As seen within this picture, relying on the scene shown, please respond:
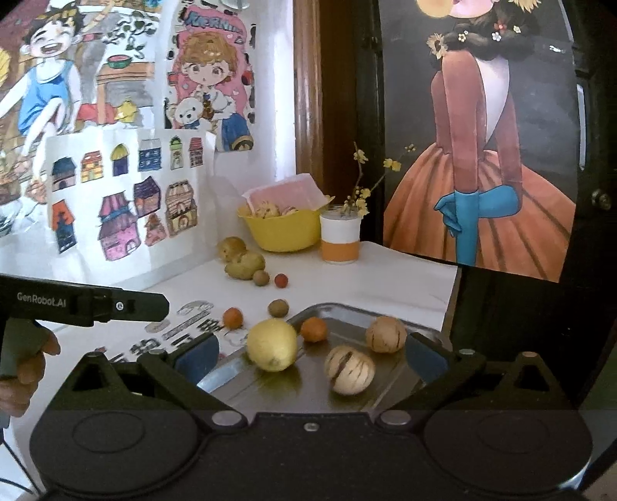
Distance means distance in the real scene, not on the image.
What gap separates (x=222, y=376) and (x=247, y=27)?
29.25 inches

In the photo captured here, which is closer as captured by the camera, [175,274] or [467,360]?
[467,360]

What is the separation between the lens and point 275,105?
675 millimetres

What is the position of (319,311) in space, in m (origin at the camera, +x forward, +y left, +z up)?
(0.398, -0.010, -0.062)

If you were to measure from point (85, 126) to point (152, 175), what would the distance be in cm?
15.9

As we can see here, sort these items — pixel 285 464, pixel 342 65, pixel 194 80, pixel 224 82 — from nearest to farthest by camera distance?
pixel 285 464
pixel 194 80
pixel 224 82
pixel 342 65

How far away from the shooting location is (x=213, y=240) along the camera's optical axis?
60.3 centimetres

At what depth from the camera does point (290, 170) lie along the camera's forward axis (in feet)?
2.382

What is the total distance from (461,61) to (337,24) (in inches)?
14.17

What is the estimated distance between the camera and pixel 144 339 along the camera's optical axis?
1.111 ft

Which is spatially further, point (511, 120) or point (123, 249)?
point (511, 120)

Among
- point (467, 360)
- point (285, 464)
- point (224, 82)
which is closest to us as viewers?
point (285, 464)

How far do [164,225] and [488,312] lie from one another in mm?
900

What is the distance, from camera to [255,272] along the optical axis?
1.607 feet

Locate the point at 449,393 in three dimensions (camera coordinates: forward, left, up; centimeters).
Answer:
(6.3, -3.5, -3.3)

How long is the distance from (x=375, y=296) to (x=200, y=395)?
0.404m

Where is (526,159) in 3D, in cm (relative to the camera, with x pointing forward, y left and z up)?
(57.2, -57.1, 28.6)

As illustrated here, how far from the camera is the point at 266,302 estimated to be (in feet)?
1.437

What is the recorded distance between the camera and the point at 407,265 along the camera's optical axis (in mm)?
559

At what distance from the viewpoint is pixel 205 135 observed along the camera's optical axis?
0.520 metres

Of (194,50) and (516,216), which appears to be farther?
(516,216)

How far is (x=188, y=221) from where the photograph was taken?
0.528 m

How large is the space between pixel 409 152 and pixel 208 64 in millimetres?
578
